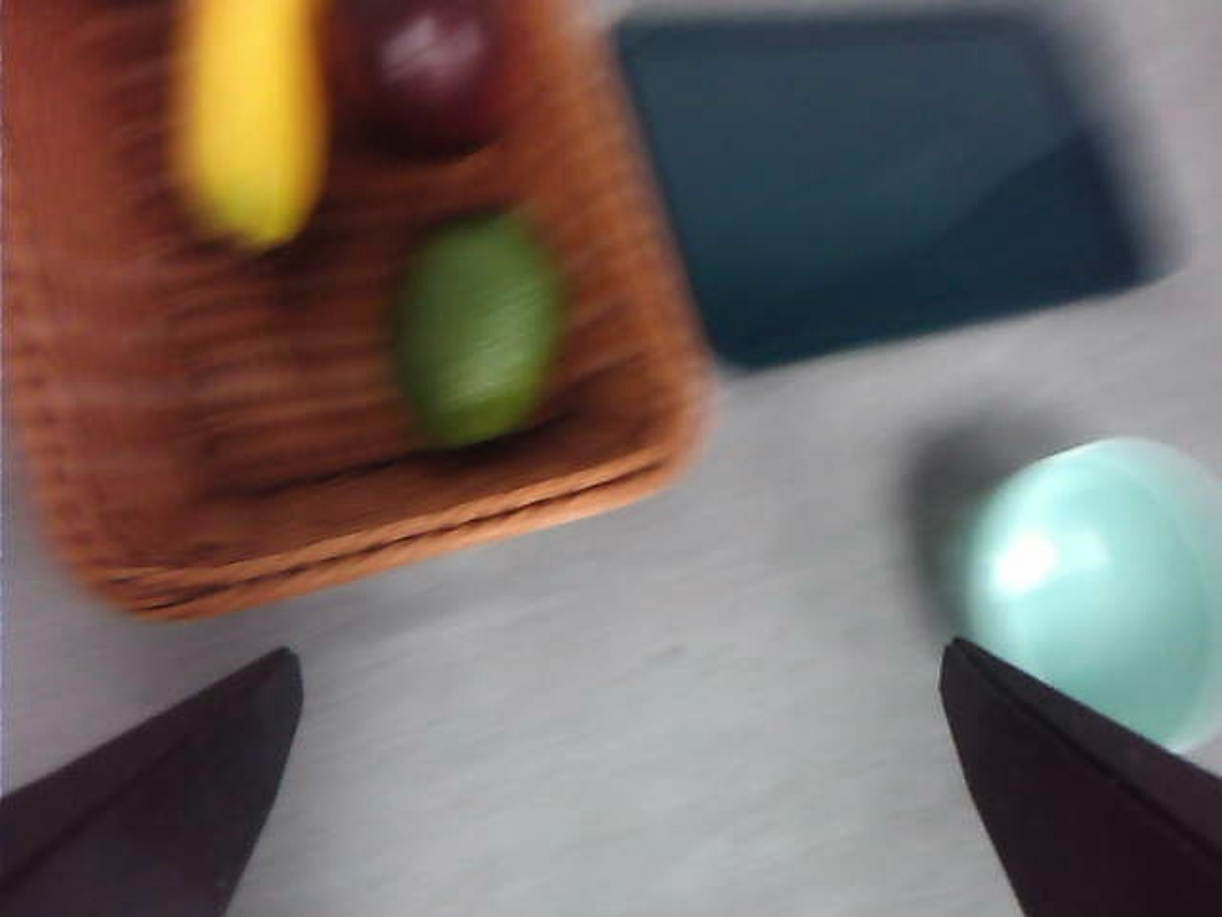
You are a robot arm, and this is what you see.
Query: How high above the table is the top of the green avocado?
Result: It reaches 6.1cm.
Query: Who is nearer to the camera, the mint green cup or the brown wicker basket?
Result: The nearer one is the brown wicker basket.
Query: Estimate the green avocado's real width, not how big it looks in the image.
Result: 5.4cm wide.
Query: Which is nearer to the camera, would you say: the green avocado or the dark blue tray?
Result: The green avocado is nearer the lens.
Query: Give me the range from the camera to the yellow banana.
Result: 27.8cm or so.
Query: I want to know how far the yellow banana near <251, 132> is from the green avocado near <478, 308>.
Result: 9.3cm
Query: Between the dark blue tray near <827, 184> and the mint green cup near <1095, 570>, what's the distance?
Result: About 20.5cm, straight-line.
